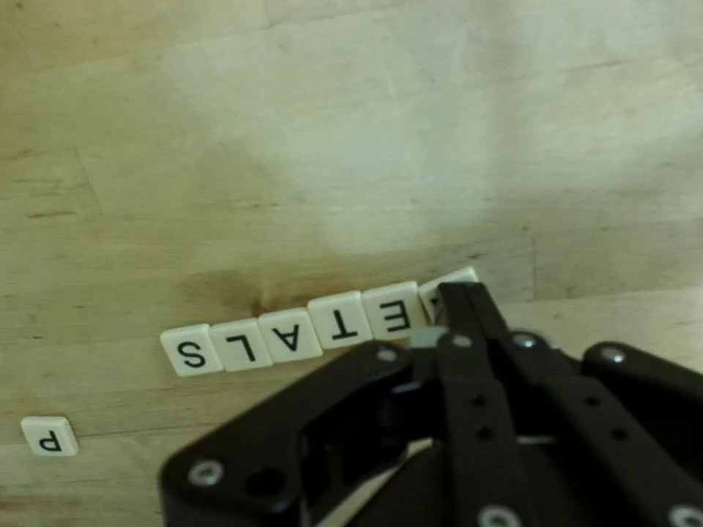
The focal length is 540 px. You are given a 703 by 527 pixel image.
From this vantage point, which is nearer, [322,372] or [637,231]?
[322,372]

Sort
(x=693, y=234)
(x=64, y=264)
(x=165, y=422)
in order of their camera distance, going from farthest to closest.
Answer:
(x=165, y=422)
(x=64, y=264)
(x=693, y=234)

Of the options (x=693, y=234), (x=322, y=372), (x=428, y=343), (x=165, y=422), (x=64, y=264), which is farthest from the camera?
(x=165, y=422)

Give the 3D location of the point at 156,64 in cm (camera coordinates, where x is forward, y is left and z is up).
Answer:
(15.3, 5.5, 5.6)

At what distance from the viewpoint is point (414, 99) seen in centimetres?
15.0

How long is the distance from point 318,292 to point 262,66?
0.073m

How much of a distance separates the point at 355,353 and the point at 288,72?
0.267 feet

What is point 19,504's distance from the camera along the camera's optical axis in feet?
0.823

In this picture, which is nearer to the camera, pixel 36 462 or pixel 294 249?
pixel 294 249

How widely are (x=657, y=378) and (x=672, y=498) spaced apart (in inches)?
1.77

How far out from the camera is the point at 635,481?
74 mm

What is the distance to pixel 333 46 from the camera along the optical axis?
146mm

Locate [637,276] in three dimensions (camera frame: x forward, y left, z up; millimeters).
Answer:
(166, -89, -4)

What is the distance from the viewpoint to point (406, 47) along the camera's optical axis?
0.144 metres

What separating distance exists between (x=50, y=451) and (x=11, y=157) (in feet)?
0.411

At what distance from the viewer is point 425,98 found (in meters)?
0.149

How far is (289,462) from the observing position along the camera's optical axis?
0.090 meters

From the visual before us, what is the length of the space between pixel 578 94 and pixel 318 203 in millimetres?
79

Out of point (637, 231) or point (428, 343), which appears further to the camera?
point (637, 231)

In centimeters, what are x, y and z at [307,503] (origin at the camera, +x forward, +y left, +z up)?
(9.4, 0.8, -4.2)

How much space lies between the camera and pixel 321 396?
105 mm

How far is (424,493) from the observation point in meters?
0.083

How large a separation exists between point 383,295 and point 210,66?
0.281 feet
